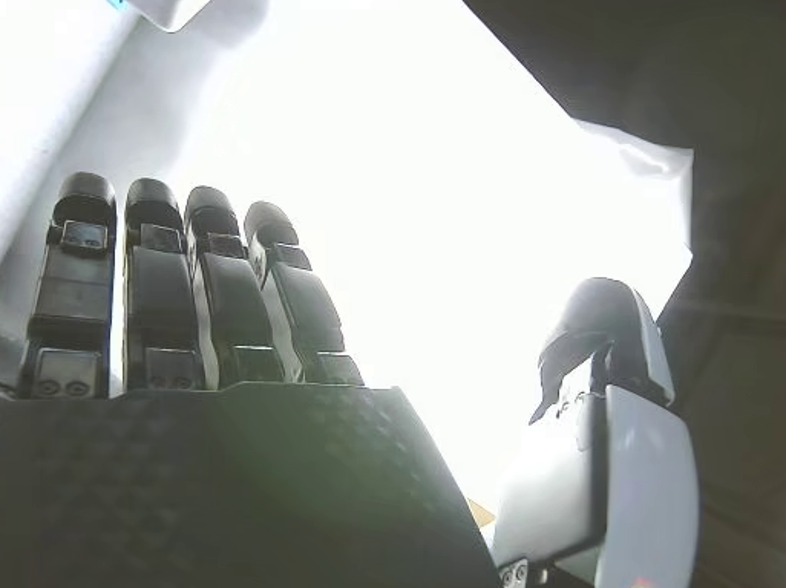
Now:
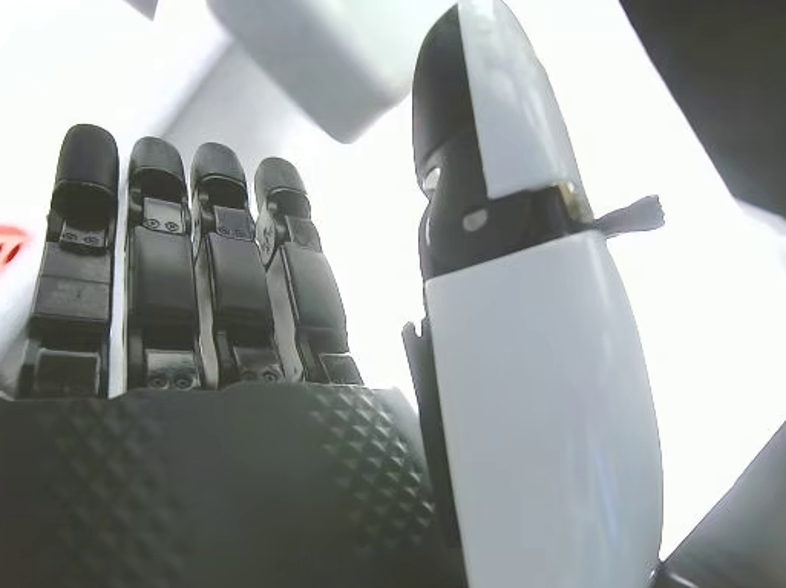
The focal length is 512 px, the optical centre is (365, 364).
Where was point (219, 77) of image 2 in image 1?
[129, 58]
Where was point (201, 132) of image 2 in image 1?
[120, 104]
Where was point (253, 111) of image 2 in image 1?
[161, 82]
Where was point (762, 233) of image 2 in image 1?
[605, 144]
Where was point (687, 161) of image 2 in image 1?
[525, 89]
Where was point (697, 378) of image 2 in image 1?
[581, 278]
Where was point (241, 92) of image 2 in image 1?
[149, 68]
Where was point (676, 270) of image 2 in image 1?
[539, 183]
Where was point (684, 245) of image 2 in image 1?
[541, 161]
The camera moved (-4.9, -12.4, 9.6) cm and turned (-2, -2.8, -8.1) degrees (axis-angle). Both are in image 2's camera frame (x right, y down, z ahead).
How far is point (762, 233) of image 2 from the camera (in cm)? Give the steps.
Match in image 1: (605, 144)
Lens distortion: too large to triangulate
Depth by eye ≈ 56.3 cm
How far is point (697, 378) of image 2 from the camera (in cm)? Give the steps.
Match in image 1: (581, 278)
Lens distortion: small
With the camera's turn undone = (581, 278) rotated by (2, 2.8, 8.1) degrees = (624, 291)
Parallax in y = 291 - 378 = -87 px
Pixels from centre = 291 - 364 = -73 px
Depth = (focal length · move down - pixels from centre · move ahead) / parallax = (512 · (-12.4) - (-73) · 9.6) / (-87) = (-6348.8 - (-700.8)) / (-87) = -5648 / (-87) = 64.9 cm
